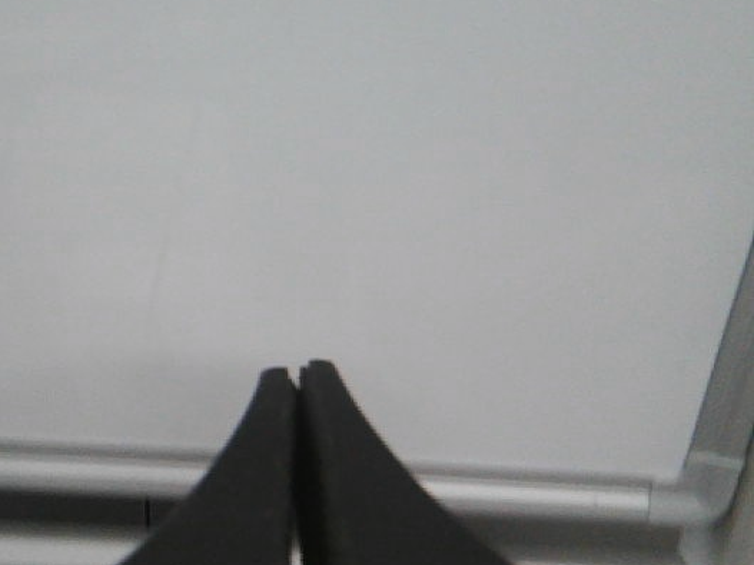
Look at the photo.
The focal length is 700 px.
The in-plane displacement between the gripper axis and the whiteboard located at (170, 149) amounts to 0.04 metres left and 0.01 metres up.
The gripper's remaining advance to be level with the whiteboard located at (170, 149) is 0.13 metres.
